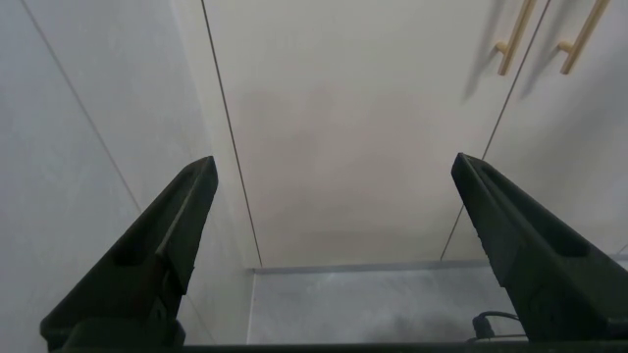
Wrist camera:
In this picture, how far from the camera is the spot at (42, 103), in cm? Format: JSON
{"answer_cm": 17}
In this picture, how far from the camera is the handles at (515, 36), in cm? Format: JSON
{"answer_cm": 37}
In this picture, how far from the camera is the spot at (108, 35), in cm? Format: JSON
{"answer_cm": 23}
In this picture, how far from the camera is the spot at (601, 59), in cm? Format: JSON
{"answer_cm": 41}
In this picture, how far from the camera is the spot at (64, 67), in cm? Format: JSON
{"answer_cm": 18}
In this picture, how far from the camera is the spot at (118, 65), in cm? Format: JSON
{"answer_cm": 24}
